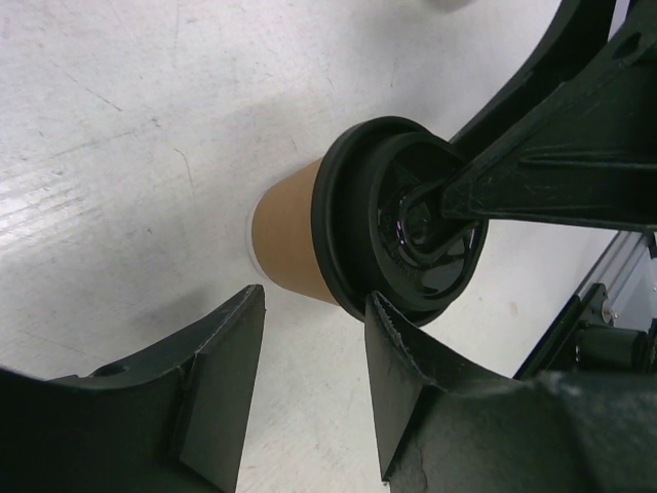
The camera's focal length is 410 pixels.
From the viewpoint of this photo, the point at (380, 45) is 29.0 cm away.
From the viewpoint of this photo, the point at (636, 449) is 3.0 cm away.
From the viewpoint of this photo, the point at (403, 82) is 30.4 cm away.
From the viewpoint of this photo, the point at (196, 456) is 7.8 cm away.
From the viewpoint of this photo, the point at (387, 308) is 11.9 cm away.
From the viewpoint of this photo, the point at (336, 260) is 14.7 cm away.
